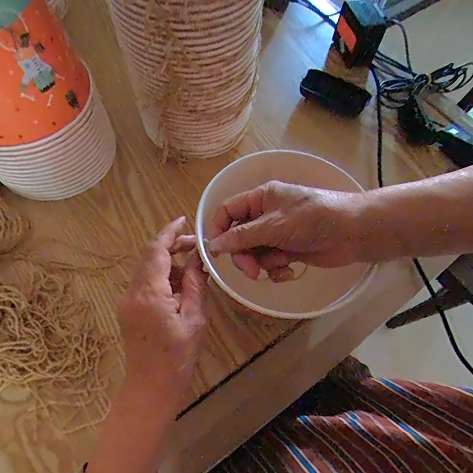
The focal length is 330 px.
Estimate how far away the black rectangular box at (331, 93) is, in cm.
53.4
